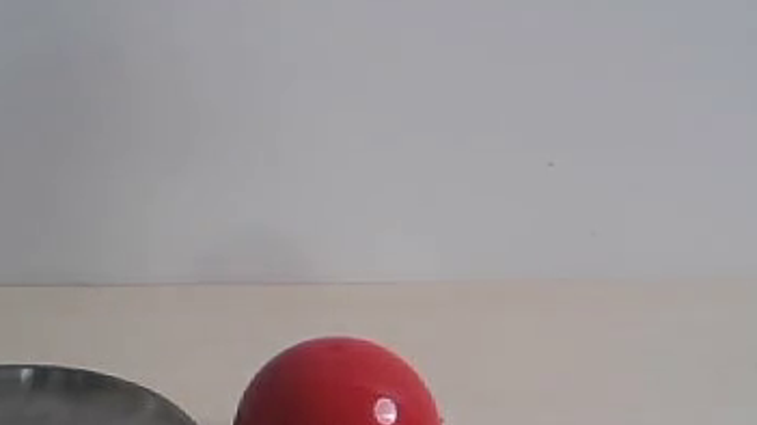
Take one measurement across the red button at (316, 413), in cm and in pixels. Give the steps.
Physical span: about 8.9 cm
Edge pixels: (238, 413), (438, 413)
Apparent span = 438 - 238 = 200 px
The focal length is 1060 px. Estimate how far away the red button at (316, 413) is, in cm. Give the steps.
Distance = focal length * physical span / apparent span = 1060 * 8.9 / 200 = 47.2 cm
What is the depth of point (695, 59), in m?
0.64
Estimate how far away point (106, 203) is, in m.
0.71
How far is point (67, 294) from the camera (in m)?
0.74
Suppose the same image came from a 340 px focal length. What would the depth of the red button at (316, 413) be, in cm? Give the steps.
Distance = focal length * physical span / apparent span = 340 * 8.9 / 200 = 15.1 cm
